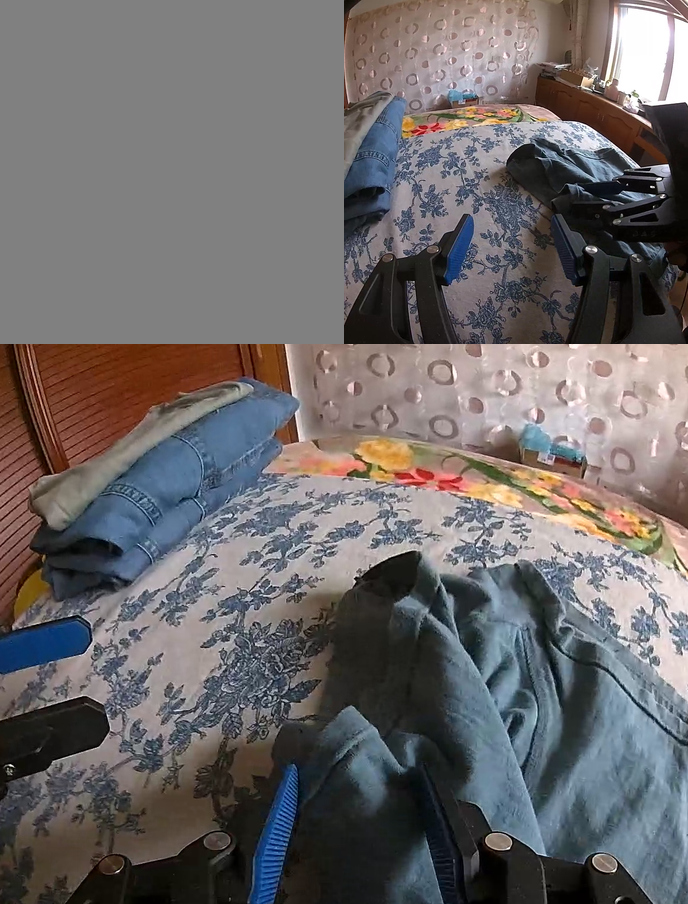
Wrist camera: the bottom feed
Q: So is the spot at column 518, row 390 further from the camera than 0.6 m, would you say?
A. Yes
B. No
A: A
